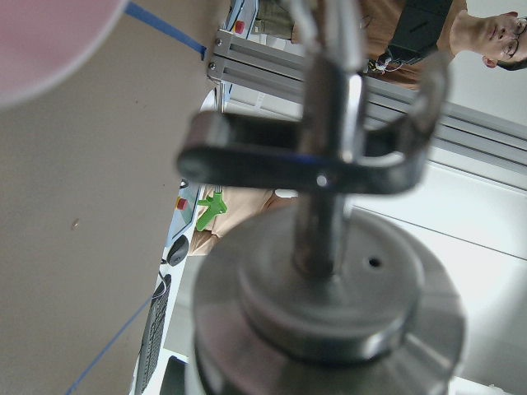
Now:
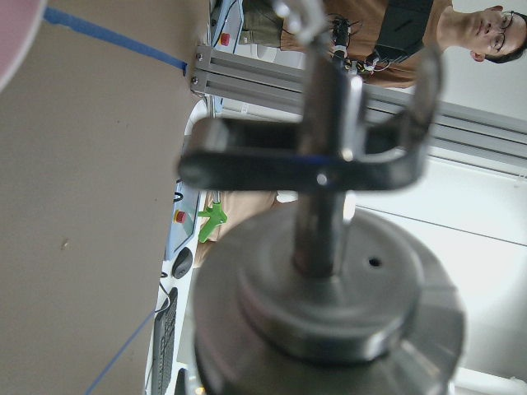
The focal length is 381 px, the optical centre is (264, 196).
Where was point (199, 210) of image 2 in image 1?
[199, 198]
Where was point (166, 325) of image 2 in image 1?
[158, 311]
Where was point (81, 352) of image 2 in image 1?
[80, 336]
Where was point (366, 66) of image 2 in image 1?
[377, 65]
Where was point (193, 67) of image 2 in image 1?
[211, 52]
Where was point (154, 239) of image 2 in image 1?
[158, 225]
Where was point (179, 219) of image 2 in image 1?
[180, 206]
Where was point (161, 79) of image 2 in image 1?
[180, 61]
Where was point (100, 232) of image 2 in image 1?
[109, 214]
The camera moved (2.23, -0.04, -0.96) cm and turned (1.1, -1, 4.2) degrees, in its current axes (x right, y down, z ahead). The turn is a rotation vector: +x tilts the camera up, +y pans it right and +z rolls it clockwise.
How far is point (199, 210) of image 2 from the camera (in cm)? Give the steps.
Same point in image 1: (199, 198)
Lens distortion: small
Without the rotation = (199, 198) rotated by (-1.1, 1, -4.2) degrees = (206, 210)
Parallax in x = 206 − 199 = 7 px, too small to triangulate
Estimated depth ≈ 112.8 cm
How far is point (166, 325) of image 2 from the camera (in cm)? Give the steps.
Same point in image 1: (158, 311)
Lens distortion: small
Without the rotation = (158, 311) rotated by (-1.1, 1, -4.2) degrees = (173, 326)
Parallax in x = 173 − 166 = 7 px, too small to triangulate
Estimated depth ≈ 112.3 cm
